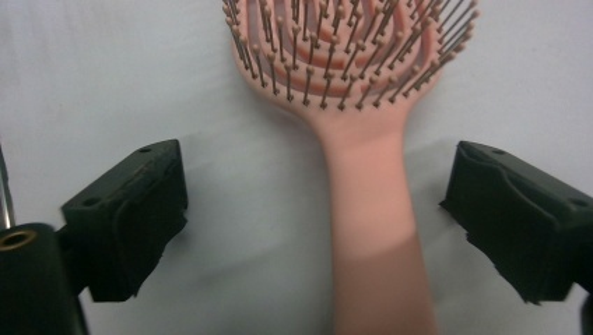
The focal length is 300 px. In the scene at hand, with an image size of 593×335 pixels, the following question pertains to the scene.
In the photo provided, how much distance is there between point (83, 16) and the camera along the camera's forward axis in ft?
0.363

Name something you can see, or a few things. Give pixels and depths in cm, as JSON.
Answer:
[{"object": "handle", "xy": [374, 231], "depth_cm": 7.4}]

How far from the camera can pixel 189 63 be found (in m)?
0.109

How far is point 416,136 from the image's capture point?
10.5 cm

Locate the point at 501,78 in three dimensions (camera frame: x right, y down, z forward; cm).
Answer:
(7.4, -3.2, 10.8)

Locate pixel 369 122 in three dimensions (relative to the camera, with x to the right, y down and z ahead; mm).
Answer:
(20, -12, 82)

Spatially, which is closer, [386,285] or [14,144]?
[386,285]

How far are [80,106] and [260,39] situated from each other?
72 mm

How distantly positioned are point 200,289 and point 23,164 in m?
0.076

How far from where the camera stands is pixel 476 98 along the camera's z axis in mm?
106

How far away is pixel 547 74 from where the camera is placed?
10.8 centimetres

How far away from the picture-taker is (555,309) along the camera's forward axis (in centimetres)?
9.7

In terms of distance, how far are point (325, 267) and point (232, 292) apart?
31 mm

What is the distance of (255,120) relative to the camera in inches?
4.22

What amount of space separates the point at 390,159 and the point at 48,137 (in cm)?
11.5

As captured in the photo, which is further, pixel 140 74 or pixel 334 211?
pixel 140 74

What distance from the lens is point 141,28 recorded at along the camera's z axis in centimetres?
11.0
